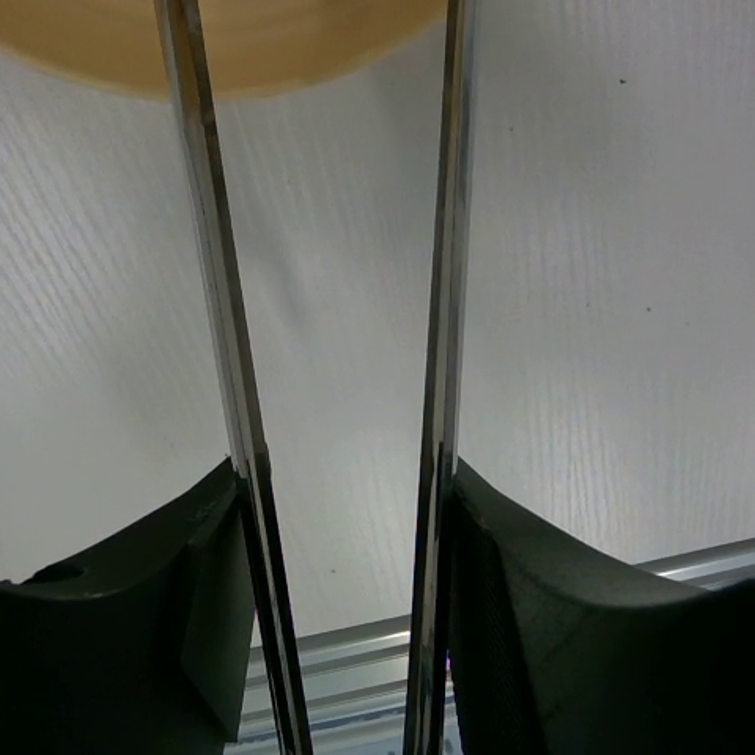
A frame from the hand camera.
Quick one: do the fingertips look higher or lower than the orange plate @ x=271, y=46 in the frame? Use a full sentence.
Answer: The fingertips are lower in the frame.
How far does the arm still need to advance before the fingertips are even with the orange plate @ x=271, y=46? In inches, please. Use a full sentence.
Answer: Only counting the approach direction, the orange plate @ x=271, y=46 is forward of the fingertip plane by 3.2 inches.
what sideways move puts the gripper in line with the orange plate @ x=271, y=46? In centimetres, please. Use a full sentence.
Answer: The horizontal offset in the image from the tool tip to the orange plate @ x=271, y=46 is 1.9 centimetres to the left.
